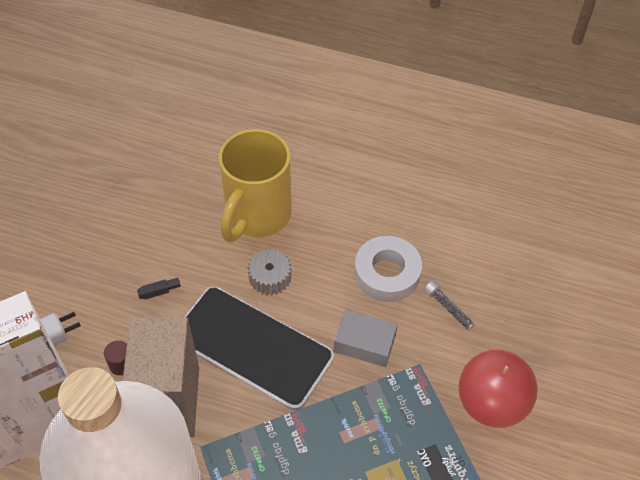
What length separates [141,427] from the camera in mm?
487

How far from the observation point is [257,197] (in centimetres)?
83.5

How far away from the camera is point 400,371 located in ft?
2.597

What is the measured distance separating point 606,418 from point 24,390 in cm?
49.8

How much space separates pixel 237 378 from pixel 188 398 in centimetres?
7.6

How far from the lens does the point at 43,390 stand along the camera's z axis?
0.691 m

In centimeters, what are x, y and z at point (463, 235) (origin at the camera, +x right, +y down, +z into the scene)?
(14.6, -0.5, 89.5)

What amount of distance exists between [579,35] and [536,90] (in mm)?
207

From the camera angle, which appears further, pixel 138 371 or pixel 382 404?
pixel 382 404

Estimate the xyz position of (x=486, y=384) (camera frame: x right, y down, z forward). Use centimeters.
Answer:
(14.0, 12.2, 73.7)

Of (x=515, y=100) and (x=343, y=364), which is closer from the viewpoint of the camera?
(x=343, y=364)

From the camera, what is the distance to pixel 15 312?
2.083 ft

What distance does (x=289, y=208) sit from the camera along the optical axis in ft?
2.918

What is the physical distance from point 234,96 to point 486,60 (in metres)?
1.346

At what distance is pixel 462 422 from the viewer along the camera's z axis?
0.780m

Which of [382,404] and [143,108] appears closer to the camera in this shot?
[382,404]

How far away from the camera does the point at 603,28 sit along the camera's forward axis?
89.74 inches

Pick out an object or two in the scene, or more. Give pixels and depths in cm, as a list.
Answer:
- plug (158, 288): 84.2 cm
- box (165, 361): 70.5 cm
